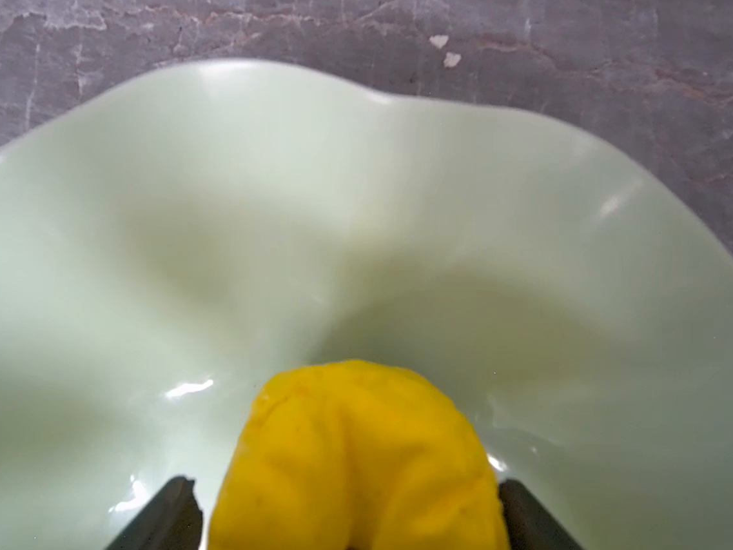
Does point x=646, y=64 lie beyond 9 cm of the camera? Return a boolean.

true

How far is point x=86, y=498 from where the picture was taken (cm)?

In camera coordinates, point x=86, y=498 has a depth of 12.2 cm.

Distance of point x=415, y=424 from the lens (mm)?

The range from the camera to point x=415, y=424 is 82 mm.

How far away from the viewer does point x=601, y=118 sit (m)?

The camera sees point x=601, y=118 at a depth of 0.144 m.

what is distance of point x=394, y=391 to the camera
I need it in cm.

The estimated depth of point x=394, y=391 from the camera is 8.6 cm.

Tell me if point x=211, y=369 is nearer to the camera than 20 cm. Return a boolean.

true

